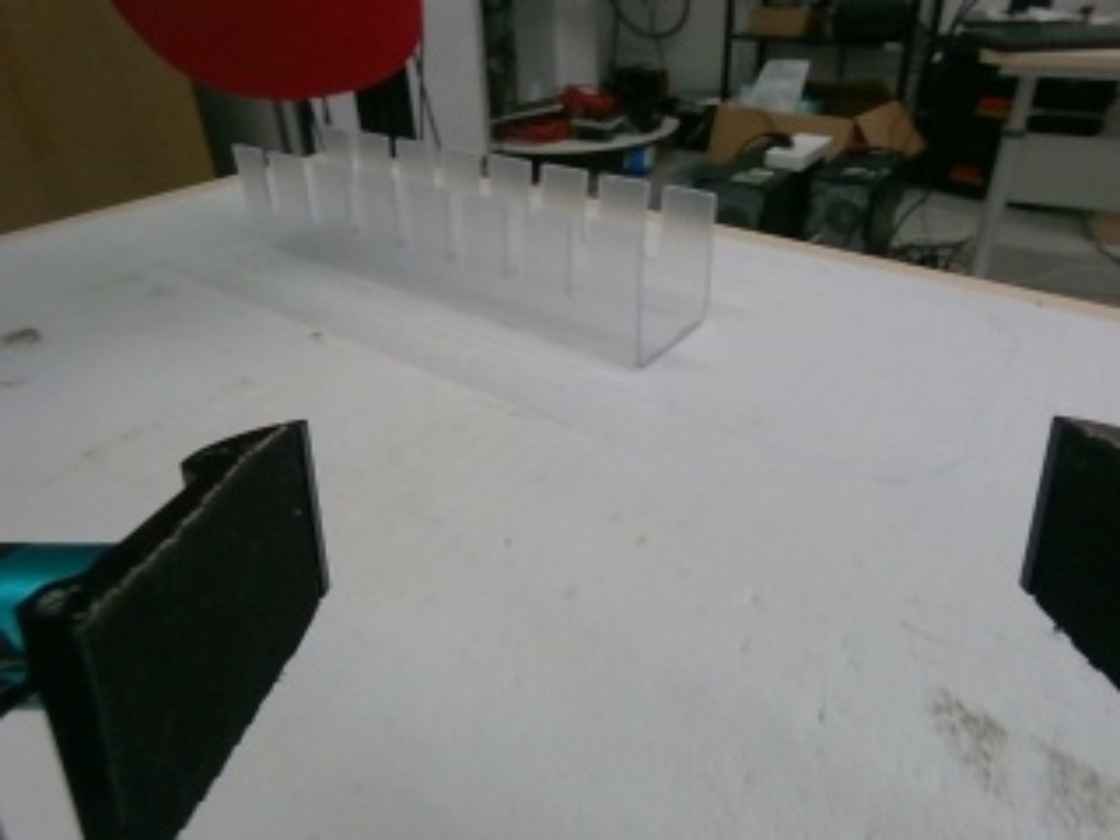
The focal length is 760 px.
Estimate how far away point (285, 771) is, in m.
0.187
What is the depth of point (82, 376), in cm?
35.8
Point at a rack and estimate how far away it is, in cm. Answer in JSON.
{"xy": [498, 236], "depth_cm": 36.8}
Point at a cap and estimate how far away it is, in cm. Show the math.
Location: (271, 40)
Edge pixels: (155, 50), (414, 50)
Apparent span = 414 − 155 = 259 px
Physical span ≈ 11.9 cm
Depth = focal length × physical span / apparent span = 760 × 11.9 / 259 = 34.9 cm
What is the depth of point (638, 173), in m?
2.980
